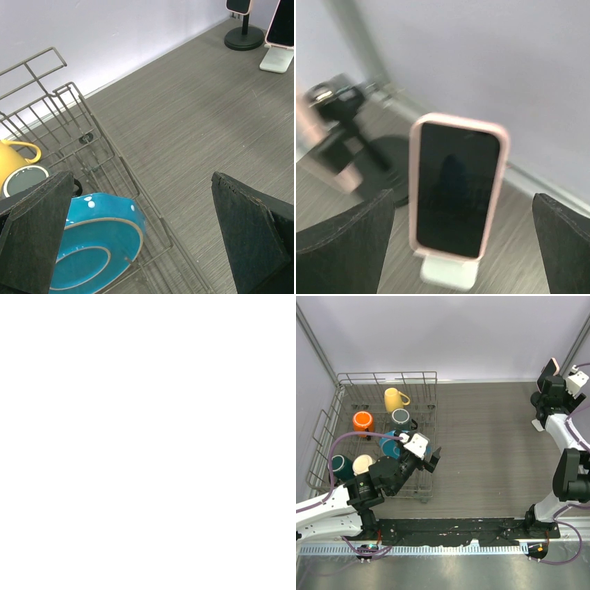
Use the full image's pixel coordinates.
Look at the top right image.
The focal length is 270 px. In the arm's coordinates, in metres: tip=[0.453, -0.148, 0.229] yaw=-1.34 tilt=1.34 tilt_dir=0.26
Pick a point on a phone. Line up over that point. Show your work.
Phone: at (458, 187)
Spot straight below the gripper: (477, 243)
Gap right in the image ≈ -0.013 m
Gap up in the image ≈ 0.037 m
Image right, in the arm's axes = (cos(yaw), sin(yaw)) = (cos(-1.34), sin(-1.34)) = (0.229, -0.973)
Image up, in the arm's axes = (-sin(yaw), cos(yaw)) = (0.973, 0.229)
Move = gap right · image right + gap up · image up = -0.013 · (0.229, -0.973) + 0.037 · (0.973, 0.229) = (0.033, 0.021) m
Goal = tip + move = (0.453, -0.148) + (0.033, 0.021) = (0.486, -0.127) m
Distance to move = √(0.033² + 0.021²) = 0.039 m
Lined up already (within 0.02 m)? 0.039 ≥ 0.02, so no
